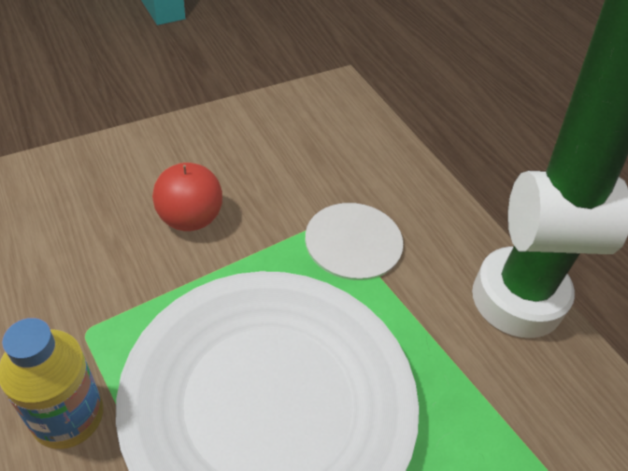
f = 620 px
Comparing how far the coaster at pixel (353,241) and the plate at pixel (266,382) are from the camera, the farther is the coaster.
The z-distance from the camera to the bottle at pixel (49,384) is 408 millimeters.
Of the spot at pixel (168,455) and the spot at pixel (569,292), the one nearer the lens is the spot at pixel (168,455).
